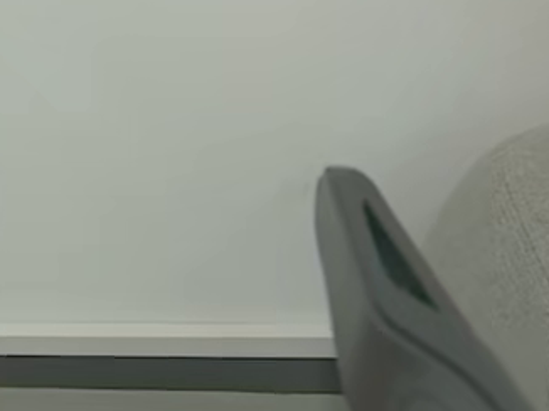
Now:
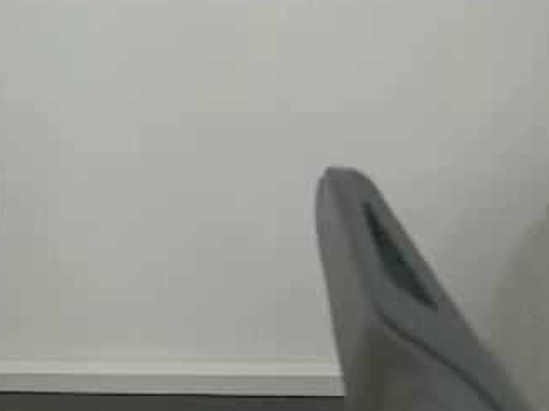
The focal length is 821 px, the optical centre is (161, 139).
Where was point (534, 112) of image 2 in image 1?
[462, 73]
